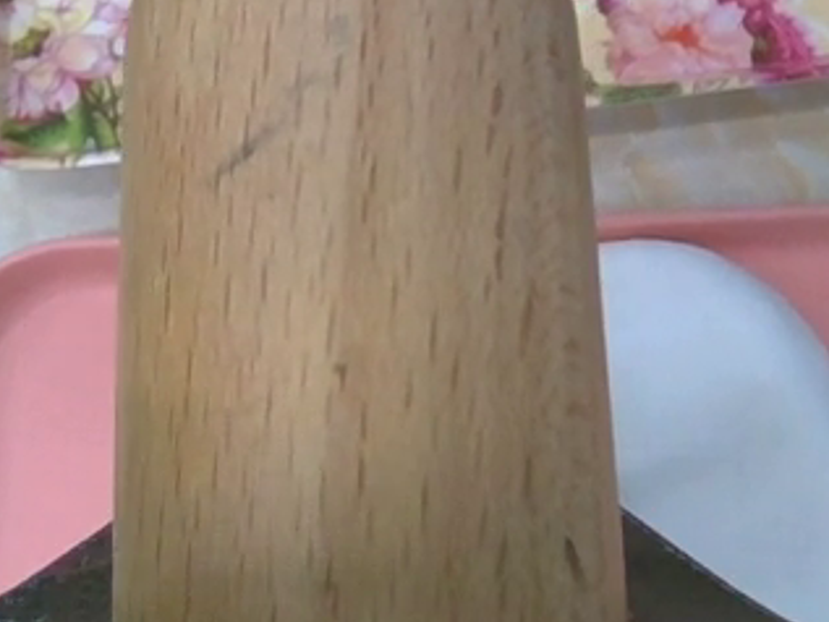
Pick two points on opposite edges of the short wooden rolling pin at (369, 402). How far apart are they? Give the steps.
Physical span ≈ 3.4 cm
Edge pixels: (118, 402), (605, 402)
Apparent span = 605 - 118 = 487 px
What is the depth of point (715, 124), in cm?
24.9
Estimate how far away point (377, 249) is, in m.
0.07
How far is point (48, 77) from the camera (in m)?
0.26
